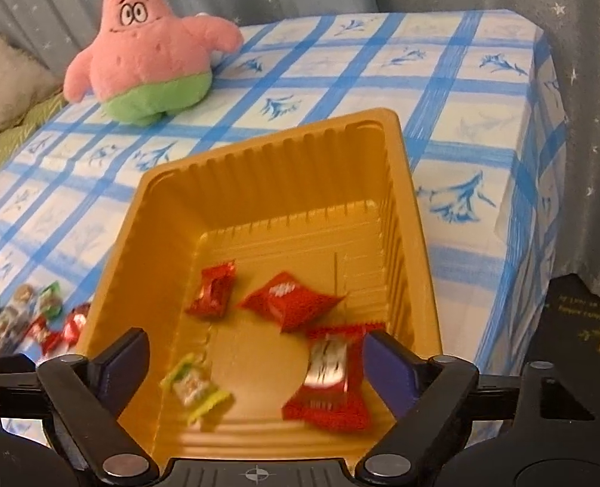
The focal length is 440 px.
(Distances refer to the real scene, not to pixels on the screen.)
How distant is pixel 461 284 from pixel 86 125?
644 millimetres

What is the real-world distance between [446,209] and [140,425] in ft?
0.871

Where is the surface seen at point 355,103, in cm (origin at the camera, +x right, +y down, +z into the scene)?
(6.1, -14.9, 46.2)

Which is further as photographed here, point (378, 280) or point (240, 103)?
point (240, 103)

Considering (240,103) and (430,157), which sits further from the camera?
(240,103)

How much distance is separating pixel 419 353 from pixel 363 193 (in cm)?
18.2

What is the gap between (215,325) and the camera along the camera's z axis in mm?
319

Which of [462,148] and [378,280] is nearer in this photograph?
[378,280]

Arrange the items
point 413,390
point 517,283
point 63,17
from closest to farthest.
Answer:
1. point 413,390
2. point 517,283
3. point 63,17

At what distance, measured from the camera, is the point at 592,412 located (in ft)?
0.220

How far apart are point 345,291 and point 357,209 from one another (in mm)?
76

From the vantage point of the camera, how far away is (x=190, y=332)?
0.321 meters

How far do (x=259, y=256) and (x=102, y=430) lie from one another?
0.289 metres

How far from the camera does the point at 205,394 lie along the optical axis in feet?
0.897

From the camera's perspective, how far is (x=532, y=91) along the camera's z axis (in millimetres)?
395

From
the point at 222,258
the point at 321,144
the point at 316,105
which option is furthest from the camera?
the point at 316,105

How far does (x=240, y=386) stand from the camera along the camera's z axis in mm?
279

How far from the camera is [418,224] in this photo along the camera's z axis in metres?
0.238

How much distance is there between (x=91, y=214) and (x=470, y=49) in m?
0.493

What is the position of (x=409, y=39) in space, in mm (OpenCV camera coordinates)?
(149, -264, 532)

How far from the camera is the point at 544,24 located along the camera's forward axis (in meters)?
0.532

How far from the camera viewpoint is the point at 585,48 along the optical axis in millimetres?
539

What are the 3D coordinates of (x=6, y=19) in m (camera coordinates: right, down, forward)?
(-0.978, -0.761, 1.136)
